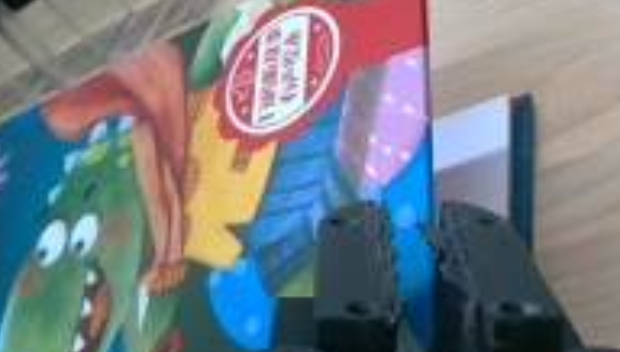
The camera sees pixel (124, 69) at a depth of 22.4 cm.
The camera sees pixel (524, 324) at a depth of 7.2 cm.
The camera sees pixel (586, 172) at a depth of 16.0 cm.
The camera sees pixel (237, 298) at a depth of 14.3 cm.
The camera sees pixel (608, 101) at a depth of 17.0 cm.
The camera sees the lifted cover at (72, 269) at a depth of 18.9 cm.
